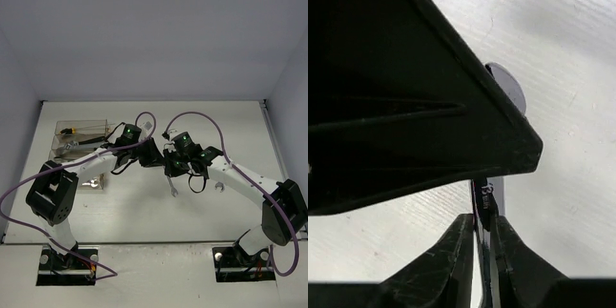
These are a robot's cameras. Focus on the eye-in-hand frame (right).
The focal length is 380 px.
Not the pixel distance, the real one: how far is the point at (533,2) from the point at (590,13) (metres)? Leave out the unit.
0.03
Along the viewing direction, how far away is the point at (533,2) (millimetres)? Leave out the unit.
226
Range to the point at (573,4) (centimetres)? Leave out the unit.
22
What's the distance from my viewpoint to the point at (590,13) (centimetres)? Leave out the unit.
22
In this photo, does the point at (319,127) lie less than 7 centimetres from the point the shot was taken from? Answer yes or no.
no
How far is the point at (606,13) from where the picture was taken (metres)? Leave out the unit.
0.21
